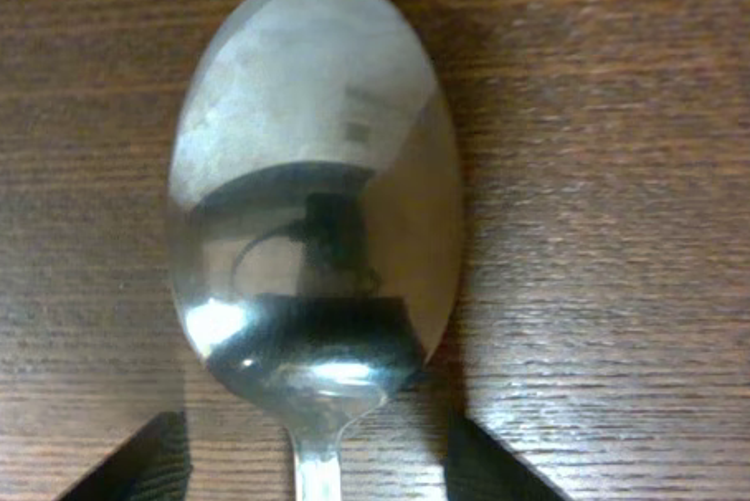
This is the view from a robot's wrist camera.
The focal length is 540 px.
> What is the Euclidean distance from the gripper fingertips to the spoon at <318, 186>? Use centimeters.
5.0 centimeters.
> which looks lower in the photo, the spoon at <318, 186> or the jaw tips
The jaw tips.
